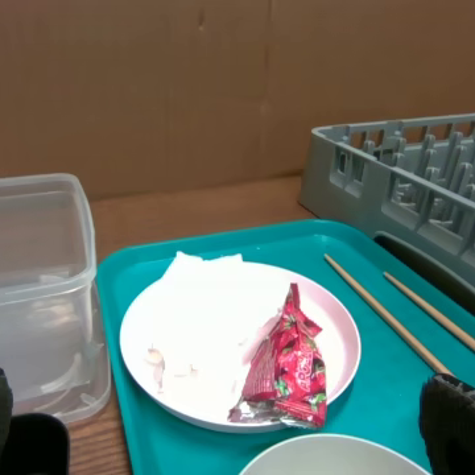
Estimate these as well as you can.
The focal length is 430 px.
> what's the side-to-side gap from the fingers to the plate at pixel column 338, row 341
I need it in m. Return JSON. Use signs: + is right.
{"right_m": 0.097}
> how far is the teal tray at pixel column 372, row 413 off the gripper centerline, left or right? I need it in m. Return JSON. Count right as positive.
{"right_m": 0.107}
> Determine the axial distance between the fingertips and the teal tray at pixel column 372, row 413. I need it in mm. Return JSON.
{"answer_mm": 142}
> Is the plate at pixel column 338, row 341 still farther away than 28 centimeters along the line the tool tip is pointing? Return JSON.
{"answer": false}
